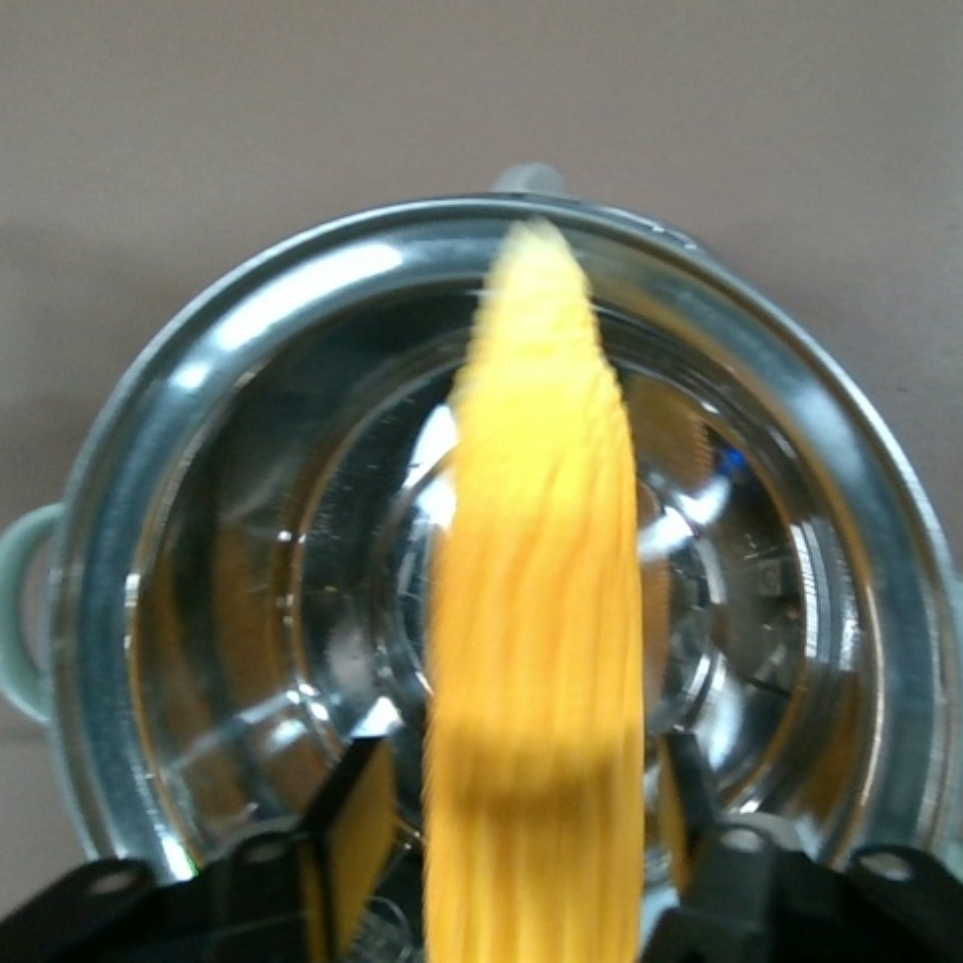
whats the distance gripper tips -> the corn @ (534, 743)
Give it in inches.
0.2
